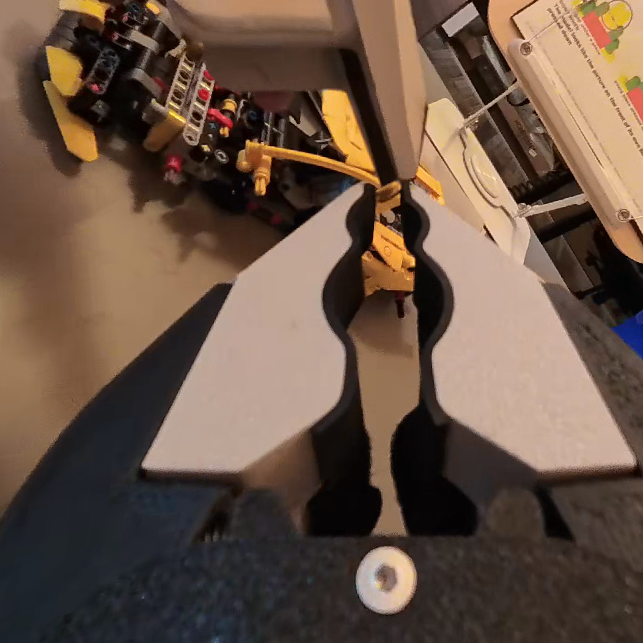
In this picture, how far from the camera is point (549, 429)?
From the lens, point (549, 429) is about 2.7 in away.
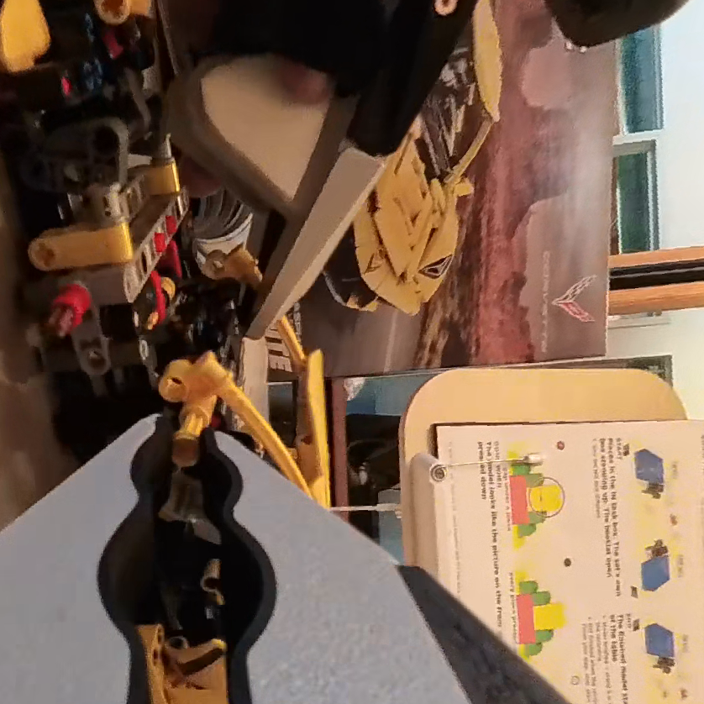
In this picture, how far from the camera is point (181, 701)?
From the lens, point (181, 701) is about 7.2 in away.
